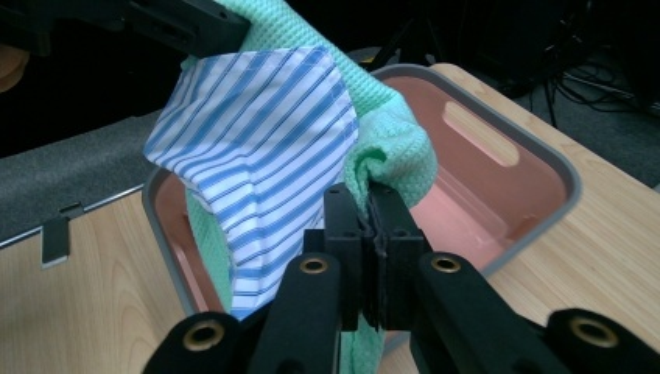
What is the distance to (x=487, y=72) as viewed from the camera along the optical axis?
1492 mm

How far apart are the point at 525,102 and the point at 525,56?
21.6cm

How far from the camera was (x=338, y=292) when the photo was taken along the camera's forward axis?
0.062m

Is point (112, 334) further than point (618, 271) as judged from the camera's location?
No

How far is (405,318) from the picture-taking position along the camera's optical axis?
0.247 ft

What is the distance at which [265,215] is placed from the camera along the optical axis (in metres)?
0.128

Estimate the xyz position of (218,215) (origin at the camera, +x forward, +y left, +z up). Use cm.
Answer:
(12.2, 4.0, -1.1)

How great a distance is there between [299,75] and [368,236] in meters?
0.070

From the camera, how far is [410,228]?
7.6cm

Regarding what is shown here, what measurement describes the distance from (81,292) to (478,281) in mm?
330

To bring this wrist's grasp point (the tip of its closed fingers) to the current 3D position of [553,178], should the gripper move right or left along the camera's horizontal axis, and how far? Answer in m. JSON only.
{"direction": "right", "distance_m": 0.159}

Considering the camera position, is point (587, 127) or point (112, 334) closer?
point (112, 334)

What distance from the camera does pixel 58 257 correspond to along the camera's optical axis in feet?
0.987

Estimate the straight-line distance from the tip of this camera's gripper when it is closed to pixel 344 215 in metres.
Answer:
0.028

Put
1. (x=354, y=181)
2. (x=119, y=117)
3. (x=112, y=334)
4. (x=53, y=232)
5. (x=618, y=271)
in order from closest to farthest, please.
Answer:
(x=354, y=181) < (x=112, y=334) < (x=618, y=271) < (x=53, y=232) < (x=119, y=117)

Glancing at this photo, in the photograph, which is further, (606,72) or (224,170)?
(606,72)

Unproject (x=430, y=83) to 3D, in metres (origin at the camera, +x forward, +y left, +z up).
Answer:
(0.320, -0.096, 0.098)

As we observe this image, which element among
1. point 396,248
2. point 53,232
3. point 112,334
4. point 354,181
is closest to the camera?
point 396,248

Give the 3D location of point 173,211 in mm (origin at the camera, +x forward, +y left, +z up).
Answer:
(262, 121, -19)

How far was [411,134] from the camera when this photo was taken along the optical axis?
94 mm

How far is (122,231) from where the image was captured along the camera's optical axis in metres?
0.318

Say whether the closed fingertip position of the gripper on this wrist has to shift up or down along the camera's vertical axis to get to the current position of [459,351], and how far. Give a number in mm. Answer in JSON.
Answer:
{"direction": "down", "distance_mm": 19}

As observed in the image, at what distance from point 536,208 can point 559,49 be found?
1520mm

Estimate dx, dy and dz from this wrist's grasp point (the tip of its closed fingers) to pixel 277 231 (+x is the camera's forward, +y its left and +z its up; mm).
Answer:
(11, 28, -10)

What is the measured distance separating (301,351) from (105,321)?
0.290 metres

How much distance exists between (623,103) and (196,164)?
1918mm

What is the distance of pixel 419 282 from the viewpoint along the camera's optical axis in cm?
6.8
